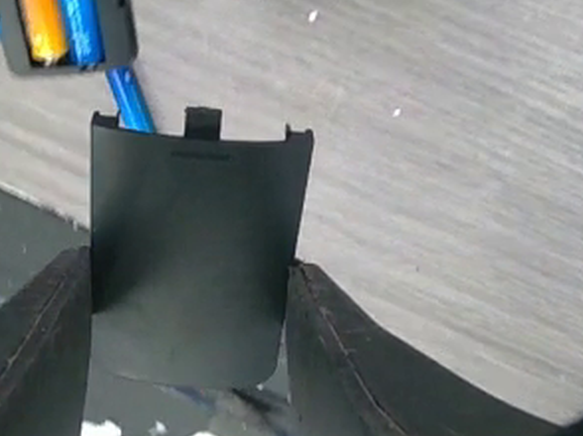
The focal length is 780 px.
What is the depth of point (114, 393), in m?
0.381
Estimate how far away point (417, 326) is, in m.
0.334
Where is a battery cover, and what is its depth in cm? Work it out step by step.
Pixel: (189, 236)
Edges: (90, 248), (294, 248)
Apparent size = 294 - 90 = 204 px
Real size ~ 3.7 cm
Distance from the camera = focal length * real size / apparent size = 780 * 3.7 / 204 = 14.1 cm
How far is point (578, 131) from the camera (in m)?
0.287
